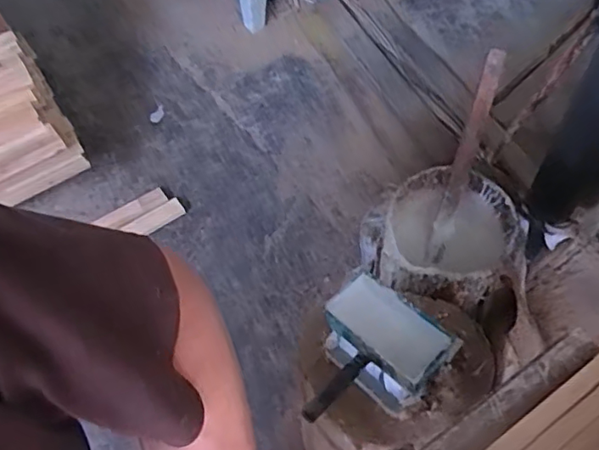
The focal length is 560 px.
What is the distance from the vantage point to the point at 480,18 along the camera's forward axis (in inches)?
95.40

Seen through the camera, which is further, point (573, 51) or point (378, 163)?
point (378, 163)

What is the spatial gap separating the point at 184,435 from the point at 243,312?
4.260 ft

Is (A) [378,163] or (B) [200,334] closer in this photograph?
(B) [200,334]

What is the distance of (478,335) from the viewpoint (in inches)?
41.70

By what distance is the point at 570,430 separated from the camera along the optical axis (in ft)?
1.714

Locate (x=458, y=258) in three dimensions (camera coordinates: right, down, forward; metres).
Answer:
(0.387, 0.082, 1.365)

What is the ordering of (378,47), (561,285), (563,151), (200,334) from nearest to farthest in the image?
1. (200,334)
2. (563,151)
3. (561,285)
4. (378,47)

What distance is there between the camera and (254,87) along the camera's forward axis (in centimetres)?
215.5

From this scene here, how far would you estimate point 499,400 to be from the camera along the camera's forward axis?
56.7cm

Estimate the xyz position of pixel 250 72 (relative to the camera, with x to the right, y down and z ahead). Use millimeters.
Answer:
(-193, -604, 2223)

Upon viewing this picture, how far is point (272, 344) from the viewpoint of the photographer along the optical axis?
4.908ft

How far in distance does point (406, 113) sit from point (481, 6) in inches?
37.18

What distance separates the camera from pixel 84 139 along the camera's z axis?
6.646ft

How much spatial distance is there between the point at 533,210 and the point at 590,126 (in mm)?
274

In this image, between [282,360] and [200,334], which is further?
[282,360]

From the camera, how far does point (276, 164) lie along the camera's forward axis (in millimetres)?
1891

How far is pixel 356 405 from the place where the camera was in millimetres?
977

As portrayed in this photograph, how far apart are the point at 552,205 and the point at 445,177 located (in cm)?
25.5

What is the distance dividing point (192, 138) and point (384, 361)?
4.390 feet

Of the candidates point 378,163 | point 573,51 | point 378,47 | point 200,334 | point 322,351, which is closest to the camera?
point 200,334

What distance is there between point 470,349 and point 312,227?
81.0cm

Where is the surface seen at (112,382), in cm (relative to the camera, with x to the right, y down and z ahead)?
(-8.8, 7.4, 26.3)
